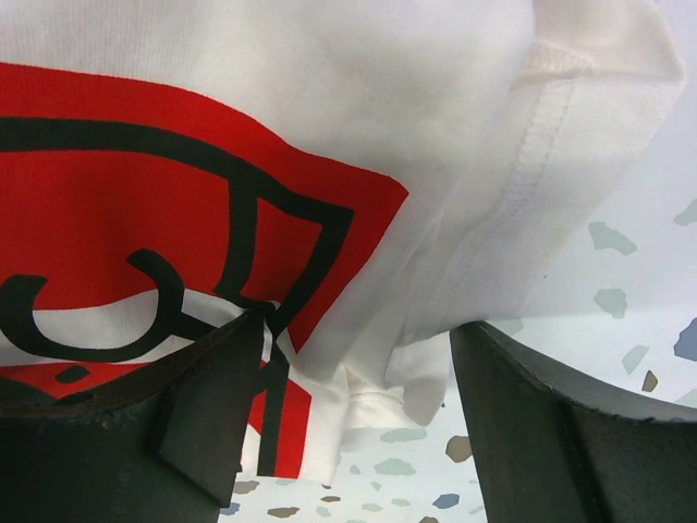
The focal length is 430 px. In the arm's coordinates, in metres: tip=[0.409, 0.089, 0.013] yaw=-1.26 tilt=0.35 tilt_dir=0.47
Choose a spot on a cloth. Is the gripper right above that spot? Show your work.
Cloth: pixel (371, 169)
Going straight down, the gripper lands at: (353, 319)
Offset right in the picture ≈ 0.007 m
Offset up in the picture ≈ 0.057 m
Picture right, in the arm's axes = (cos(yaw), sin(yaw)) = (cos(-1.26), sin(-1.26)) = (0.306, -0.952)
Picture up, in the arm's axes = (-sin(yaw), cos(yaw)) = (0.952, 0.306)
Move = offset right · picture right + offset up · picture up = 0.007 · (0.306, -0.952) + 0.057 · (0.952, 0.306) = (0.056, 0.011) m
Goal = tip + move = (0.409, 0.089) + (0.056, 0.011) = (0.465, 0.100) m
Length of the move = √(0.056² + 0.011²) = 0.057 m
Lined up (within 0.02 m)? 0.057 ≥ 0.02, so no
